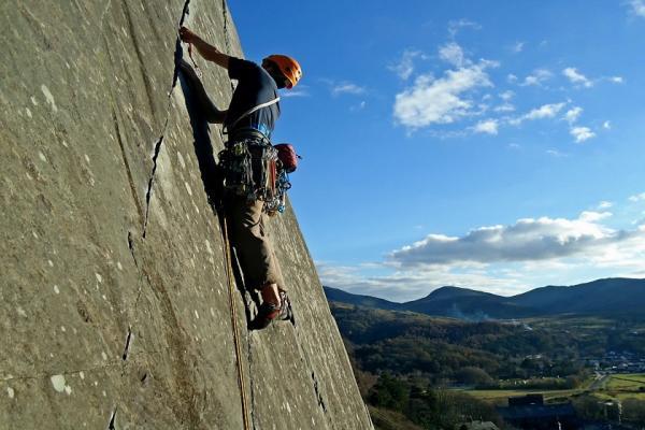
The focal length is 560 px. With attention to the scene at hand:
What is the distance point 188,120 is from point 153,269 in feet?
6.99

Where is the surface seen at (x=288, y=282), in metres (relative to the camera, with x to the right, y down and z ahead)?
(-0.45, 0.90, 7.52)

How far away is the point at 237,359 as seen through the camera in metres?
4.12

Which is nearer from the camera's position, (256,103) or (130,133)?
(130,133)

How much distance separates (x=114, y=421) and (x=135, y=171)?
1.58 m

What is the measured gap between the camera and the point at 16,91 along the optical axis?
248 cm

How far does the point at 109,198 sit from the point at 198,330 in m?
1.09

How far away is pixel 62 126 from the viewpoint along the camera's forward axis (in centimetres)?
279

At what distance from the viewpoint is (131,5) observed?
446 cm

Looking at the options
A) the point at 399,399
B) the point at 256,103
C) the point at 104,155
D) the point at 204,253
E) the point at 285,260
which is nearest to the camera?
the point at 104,155

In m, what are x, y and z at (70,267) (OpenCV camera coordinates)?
(-1.11, 0.23, 2.48)

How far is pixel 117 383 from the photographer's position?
258 cm

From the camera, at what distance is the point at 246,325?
16.0 ft

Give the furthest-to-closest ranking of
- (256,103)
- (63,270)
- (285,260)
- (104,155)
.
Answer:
(285,260), (256,103), (104,155), (63,270)

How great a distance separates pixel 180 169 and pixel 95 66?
110cm

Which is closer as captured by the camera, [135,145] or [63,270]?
[63,270]

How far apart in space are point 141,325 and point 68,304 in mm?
614

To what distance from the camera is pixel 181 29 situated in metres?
5.68

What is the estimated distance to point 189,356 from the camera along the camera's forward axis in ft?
11.1

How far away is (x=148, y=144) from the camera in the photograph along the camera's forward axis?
12.6ft

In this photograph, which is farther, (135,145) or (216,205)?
(216,205)

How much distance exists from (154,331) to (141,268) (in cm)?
36

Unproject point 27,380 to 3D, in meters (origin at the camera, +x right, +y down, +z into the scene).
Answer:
(-1.06, 0.59, 2.02)
